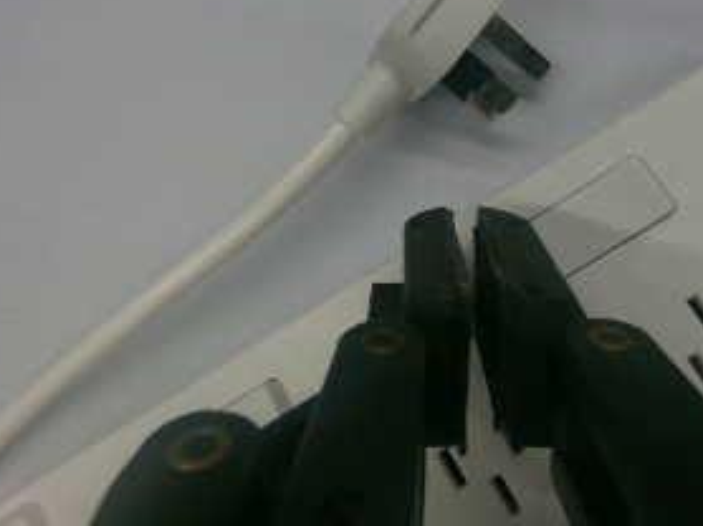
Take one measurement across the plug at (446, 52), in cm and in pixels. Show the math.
Actual size ≈ 3.2 cm
Opposite edges: (400, 15), (509, 105)
Apparent size = √((509 - 400)² + (105 - 15)²) = 141 px
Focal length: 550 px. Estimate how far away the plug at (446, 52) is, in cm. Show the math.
Depth = focal length · actual size / apparent size = 550 · 3.2 / 141 = 12.5 cm
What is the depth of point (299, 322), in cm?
11.5
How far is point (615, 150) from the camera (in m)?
0.11
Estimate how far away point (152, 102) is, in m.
0.16
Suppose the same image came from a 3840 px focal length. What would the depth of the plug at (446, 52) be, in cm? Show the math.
Depth = focal length · actual size / apparent size = 3840 · 3.2 / 141 = 87.1 cm
